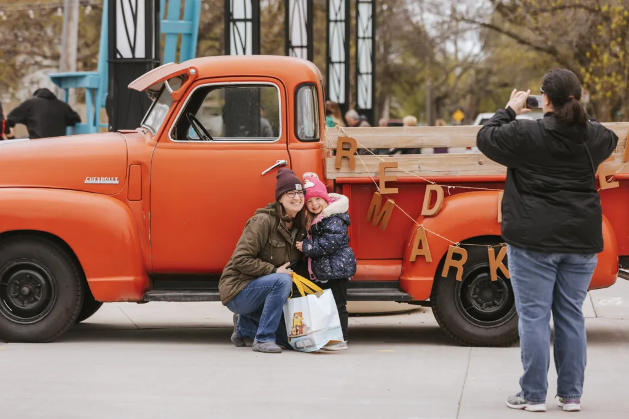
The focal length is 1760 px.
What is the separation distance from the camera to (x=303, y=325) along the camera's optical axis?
41.8ft

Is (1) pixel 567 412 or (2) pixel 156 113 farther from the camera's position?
(2) pixel 156 113

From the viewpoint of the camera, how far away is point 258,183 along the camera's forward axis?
13030mm

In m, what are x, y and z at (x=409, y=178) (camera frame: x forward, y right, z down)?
(12.95, 0.70, -0.23)

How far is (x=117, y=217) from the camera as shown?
12.9m

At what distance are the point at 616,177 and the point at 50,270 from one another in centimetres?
420

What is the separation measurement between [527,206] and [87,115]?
25.1m

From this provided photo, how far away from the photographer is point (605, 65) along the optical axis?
54164 millimetres

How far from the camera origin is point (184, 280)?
1350 cm

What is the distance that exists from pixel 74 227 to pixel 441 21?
63.6m

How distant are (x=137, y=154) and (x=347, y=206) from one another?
65.1 inches

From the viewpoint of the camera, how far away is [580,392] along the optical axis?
9.73 metres

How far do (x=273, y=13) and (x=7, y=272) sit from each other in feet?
195

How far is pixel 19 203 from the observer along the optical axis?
42.2 ft

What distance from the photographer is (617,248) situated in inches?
502

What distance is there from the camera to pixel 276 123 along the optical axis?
522 inches

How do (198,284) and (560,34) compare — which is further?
(560,34)

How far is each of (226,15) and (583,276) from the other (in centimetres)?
2172

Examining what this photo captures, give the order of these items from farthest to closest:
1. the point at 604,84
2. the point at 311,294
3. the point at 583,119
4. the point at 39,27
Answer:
the point at 39,27, the point at 604,84, the point at 311,294, the point at 583,119

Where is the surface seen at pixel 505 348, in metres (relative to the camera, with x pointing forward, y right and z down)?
(13.09, 1.42, 1.04)

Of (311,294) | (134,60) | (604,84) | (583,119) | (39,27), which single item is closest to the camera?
(583,119)

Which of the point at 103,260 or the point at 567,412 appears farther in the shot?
the point at 103,260

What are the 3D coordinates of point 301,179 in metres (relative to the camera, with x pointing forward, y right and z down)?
(12.96, -0.09, -0.22)
